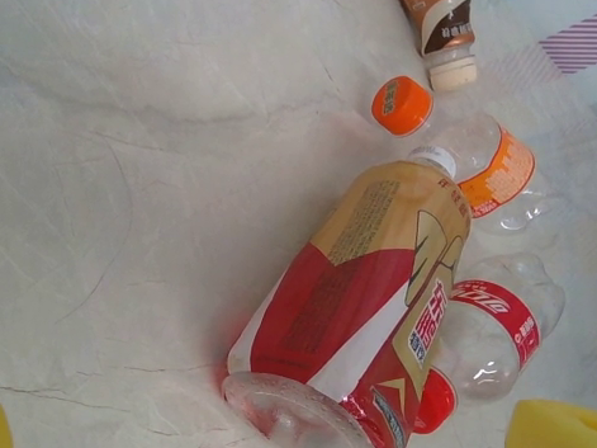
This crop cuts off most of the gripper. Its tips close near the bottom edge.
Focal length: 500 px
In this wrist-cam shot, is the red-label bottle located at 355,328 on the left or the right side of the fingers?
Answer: right
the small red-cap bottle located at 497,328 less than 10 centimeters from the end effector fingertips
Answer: No.
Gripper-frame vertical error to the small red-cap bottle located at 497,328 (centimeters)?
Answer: 8.3 down
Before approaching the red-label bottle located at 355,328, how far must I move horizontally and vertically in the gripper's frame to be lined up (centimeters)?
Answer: 3.5 right and 3.2 down
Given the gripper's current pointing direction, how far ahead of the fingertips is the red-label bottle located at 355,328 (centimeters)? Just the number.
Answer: 7.5
